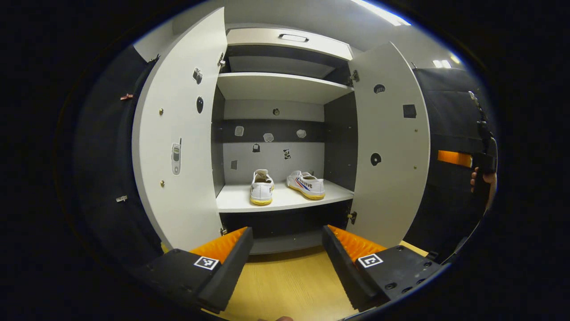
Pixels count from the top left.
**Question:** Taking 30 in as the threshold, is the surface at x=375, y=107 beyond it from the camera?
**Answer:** no

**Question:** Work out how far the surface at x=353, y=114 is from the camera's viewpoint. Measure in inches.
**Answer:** about 17.9 in

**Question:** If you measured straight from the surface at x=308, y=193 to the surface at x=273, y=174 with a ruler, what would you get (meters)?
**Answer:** about 0.257 m

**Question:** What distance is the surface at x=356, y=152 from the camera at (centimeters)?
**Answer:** about 45.2 cm

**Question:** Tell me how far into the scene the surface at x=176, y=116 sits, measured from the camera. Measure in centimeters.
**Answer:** about 15.4 cm

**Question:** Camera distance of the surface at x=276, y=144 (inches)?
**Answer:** about 25.2 in

